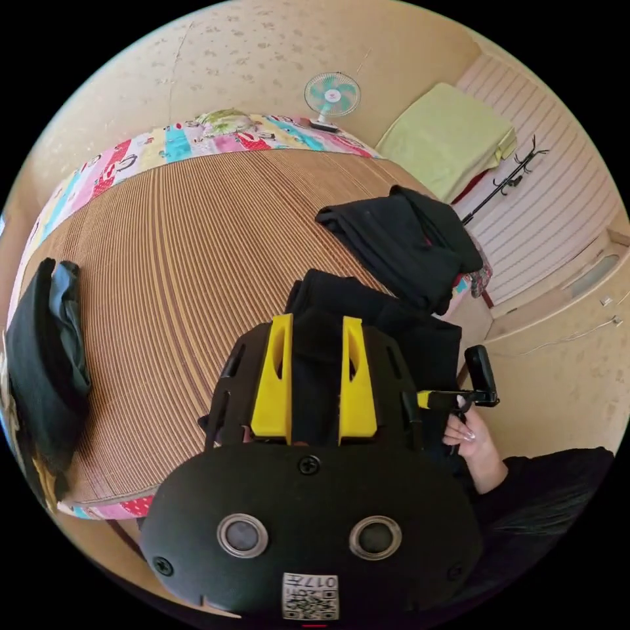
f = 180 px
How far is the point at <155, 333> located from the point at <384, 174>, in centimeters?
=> 97.7 centimeters
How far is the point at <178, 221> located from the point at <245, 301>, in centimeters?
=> 24.0 centimeters
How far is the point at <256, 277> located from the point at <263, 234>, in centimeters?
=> 10.3 centimeters
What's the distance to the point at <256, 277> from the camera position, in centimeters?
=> 28.7 centimeters
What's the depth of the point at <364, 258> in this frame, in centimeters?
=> 35.4 centimeters
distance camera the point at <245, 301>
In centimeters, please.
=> 26.7 centimeters
